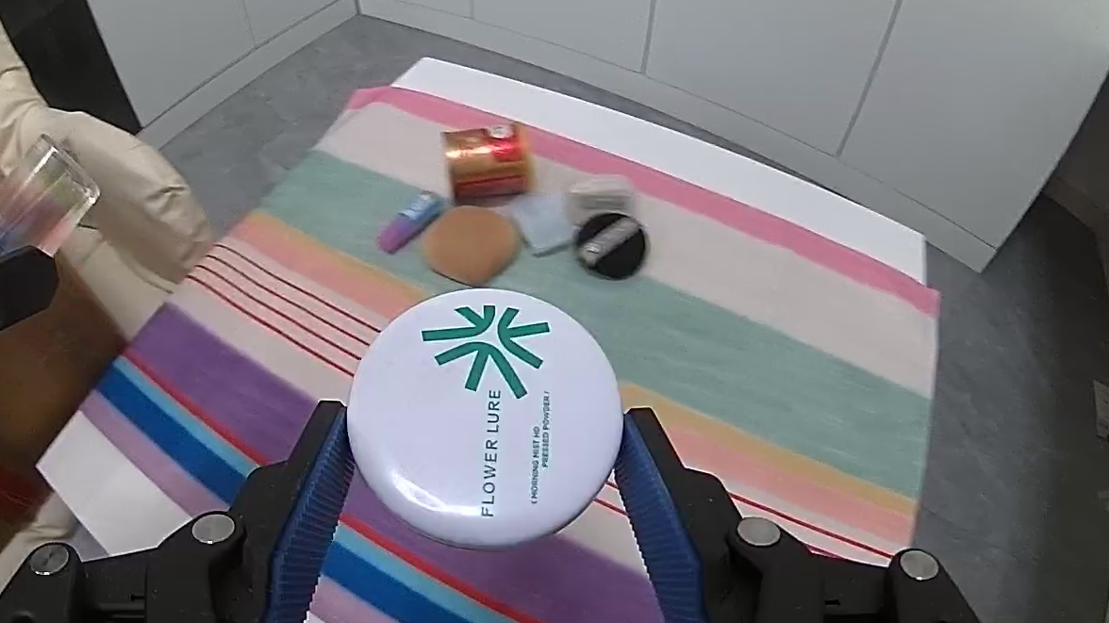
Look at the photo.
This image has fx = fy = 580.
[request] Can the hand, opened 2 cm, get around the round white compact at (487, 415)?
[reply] no
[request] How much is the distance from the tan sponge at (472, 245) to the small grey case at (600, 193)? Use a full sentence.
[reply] The straight-line distance between the tan sponge and the small grey case is 10.0 cm.
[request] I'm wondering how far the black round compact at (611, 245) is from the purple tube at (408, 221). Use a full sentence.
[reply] The Euclidean distance from the purple tube to the black round compact at (611, 245) measures 14.8 cm.
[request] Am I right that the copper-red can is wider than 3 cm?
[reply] yes
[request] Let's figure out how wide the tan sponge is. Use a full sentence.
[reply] The physical width of the tan sponge comes out to 6.4 cm.
